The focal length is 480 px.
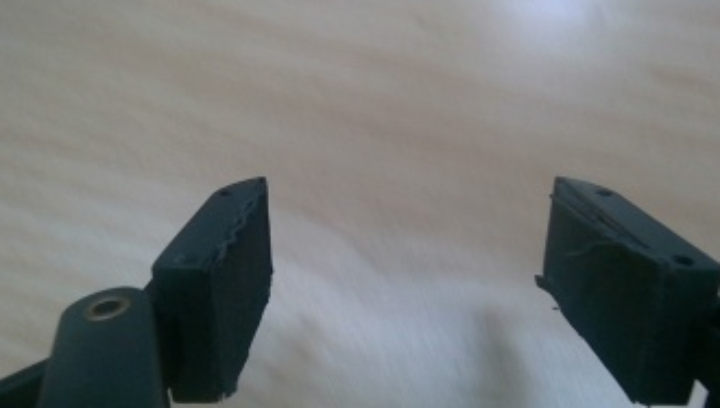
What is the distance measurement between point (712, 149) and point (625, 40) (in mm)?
56

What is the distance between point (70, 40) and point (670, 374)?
8.80 inches

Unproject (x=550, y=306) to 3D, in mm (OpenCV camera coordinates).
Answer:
(52, 28, 129)

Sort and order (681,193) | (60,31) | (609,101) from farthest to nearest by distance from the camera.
(60,31), (609,101), (681,193)

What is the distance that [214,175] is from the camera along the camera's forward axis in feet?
0.51

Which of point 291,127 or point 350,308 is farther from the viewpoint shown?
point 291,127

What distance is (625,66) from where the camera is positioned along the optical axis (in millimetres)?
175

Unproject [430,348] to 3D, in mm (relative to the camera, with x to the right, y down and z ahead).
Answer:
(19, 37, 124)

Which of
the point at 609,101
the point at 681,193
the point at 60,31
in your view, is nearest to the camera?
the point at 681,193

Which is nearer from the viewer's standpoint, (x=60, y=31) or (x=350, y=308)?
(x=350, y=308)

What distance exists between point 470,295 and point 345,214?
1.71 inches

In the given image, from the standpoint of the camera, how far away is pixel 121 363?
0.06 m

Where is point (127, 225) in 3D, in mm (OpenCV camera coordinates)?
(-71, 7, 145)

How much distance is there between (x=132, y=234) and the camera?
14.4 centimetres

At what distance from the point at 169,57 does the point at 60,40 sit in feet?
0.16

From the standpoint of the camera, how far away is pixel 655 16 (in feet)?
0.62

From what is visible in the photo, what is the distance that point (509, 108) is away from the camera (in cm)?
16.6

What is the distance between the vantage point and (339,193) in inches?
5.88

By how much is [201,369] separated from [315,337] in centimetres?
5.8

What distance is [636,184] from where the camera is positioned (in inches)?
5.84

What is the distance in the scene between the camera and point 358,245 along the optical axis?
0.459 feet

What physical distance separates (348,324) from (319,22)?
125 millimetres
